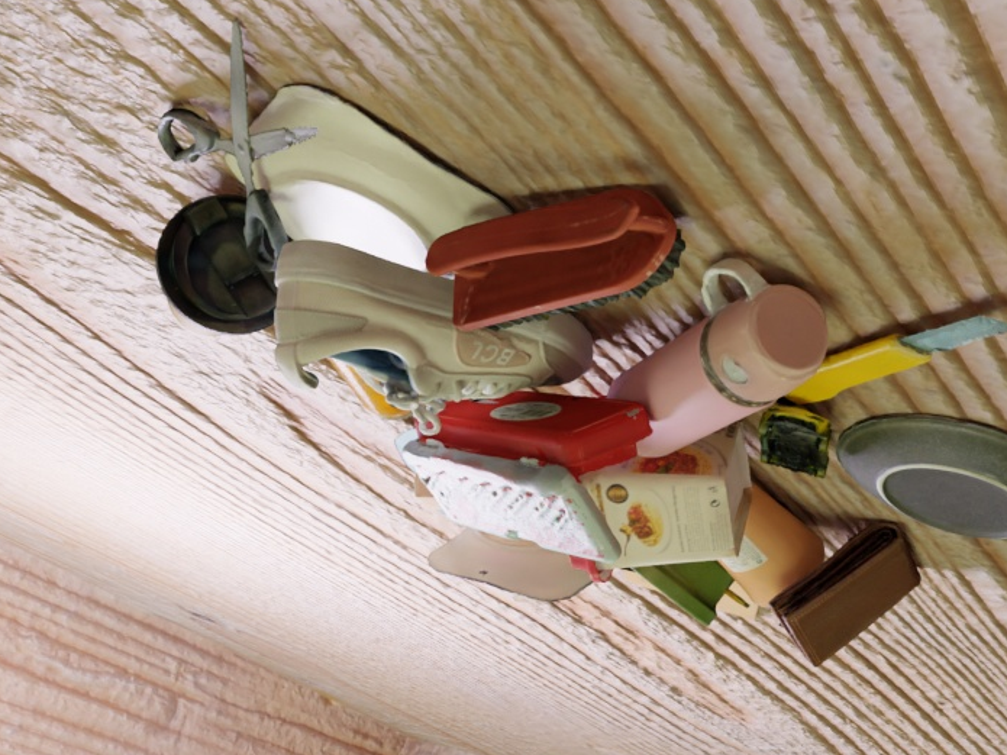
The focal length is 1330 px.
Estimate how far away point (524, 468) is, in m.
0.855
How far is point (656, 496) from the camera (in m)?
0.914
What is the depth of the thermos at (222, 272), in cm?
91.7
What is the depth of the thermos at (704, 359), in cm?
82.8
